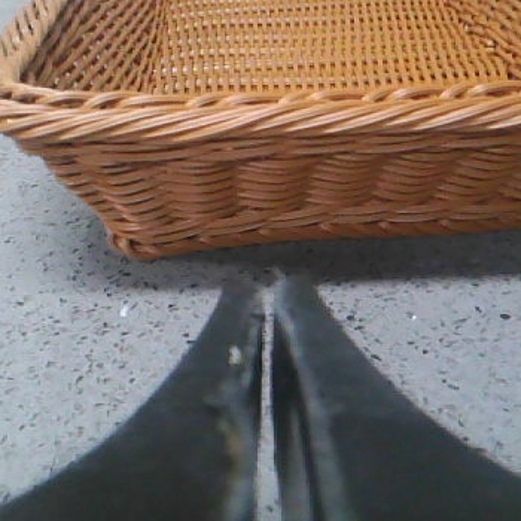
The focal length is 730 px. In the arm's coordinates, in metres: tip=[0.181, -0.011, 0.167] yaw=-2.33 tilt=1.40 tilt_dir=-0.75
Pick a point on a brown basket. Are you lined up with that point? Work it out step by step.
Brown basket: at (405, 57)
Spot straight below the gripper: below the picture
Offset right in the picture: about 0.073 m
Offset up in the picture: about 0.256 m
Picture right, in the arm's axes = (cos(yaw), sin(yaw)) = (cos(-2.33), sin(-2.33)) = (-0.688, -0.725)
Picture up, in the arm's axes = (-sin(yaw), cos(yaw)) = (0.725, -0.688)
Move = offset right * picture right + offset up * picture up = 0.073 * (-0.688, -0.725) + 0.256 * (0.725, -0.688) = (0.135, -0.229) m
Target = tip + move = (0.181, -0.011) + (0.135, -0.229) = (0.316, -0.240) m
Length of the move = sqrt(0.135^2 + (-0.229)^2) = 0.266 m
Lined up (within 0.02 m)? 0.266 >= 0.02, so no
